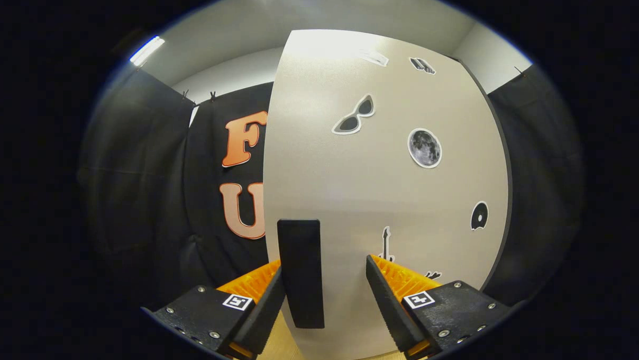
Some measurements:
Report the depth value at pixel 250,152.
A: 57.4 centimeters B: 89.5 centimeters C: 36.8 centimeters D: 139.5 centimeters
B
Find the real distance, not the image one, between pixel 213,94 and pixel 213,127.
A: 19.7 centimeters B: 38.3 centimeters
B
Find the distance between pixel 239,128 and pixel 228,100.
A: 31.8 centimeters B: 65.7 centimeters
A
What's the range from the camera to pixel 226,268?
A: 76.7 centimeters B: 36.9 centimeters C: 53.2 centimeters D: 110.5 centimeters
A
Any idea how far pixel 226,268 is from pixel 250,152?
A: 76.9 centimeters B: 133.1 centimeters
A
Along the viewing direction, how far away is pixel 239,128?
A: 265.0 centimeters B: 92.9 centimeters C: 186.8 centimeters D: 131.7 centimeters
B
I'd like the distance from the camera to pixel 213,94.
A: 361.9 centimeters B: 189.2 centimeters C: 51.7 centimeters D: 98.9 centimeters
D
